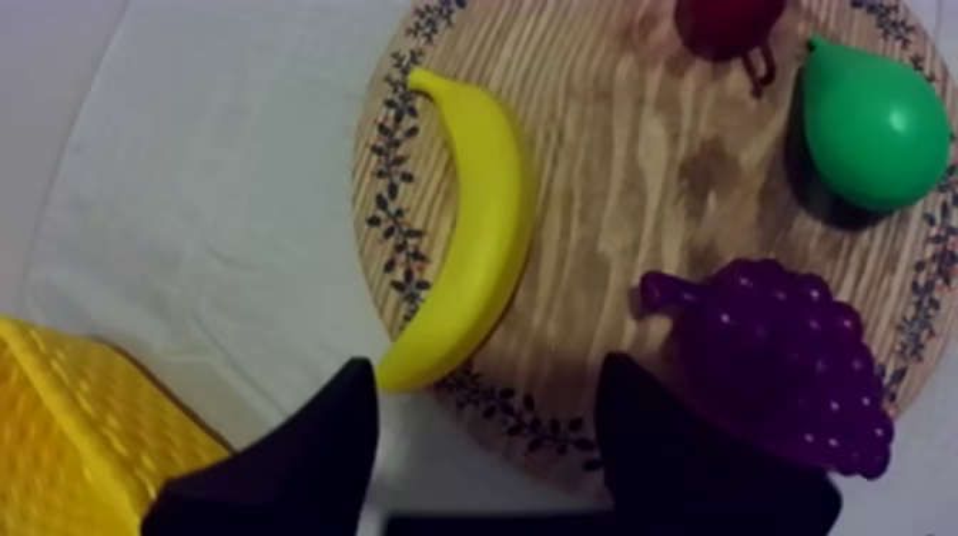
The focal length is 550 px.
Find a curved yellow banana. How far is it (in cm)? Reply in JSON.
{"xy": [461, 311], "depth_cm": 23.7}
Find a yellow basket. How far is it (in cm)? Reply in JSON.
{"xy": [101, 438], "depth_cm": 21.5}
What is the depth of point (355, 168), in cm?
28.7
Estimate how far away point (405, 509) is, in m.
0.281
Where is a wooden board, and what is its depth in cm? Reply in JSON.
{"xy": [680, 190], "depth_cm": 25.2}
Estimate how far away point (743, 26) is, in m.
0.226
